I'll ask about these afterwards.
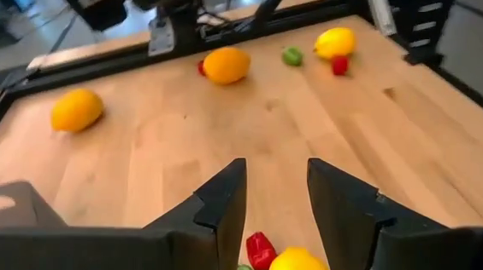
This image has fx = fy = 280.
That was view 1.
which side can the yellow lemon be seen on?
left
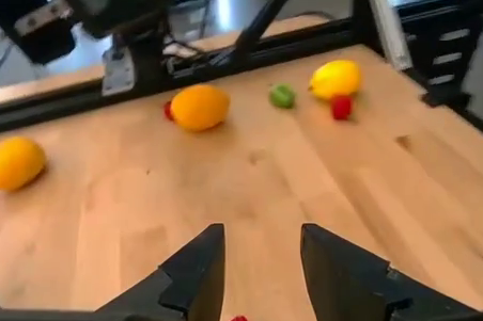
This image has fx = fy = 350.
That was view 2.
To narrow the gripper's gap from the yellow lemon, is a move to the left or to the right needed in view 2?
left
